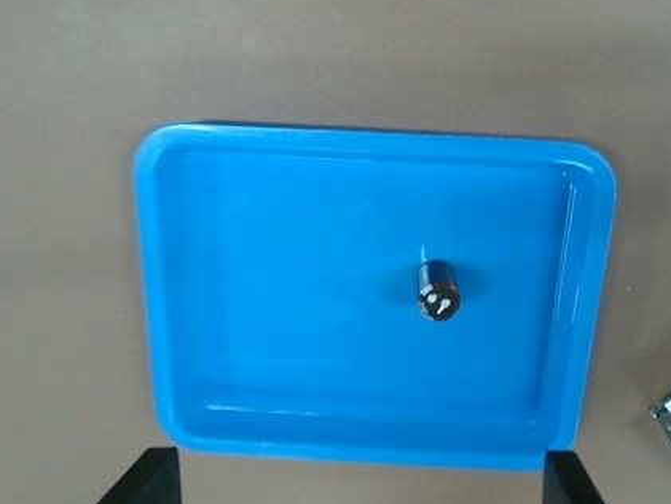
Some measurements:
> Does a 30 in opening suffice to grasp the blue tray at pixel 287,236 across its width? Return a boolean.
True
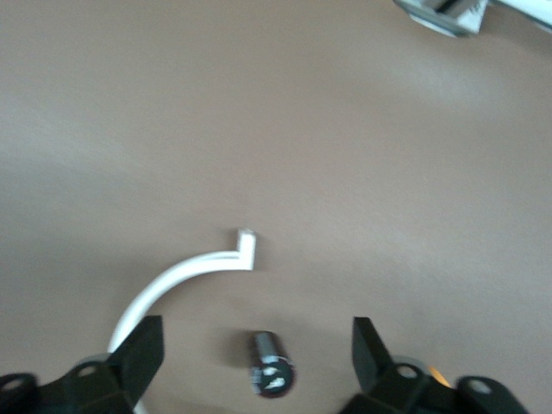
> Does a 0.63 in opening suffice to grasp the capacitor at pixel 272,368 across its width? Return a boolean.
False
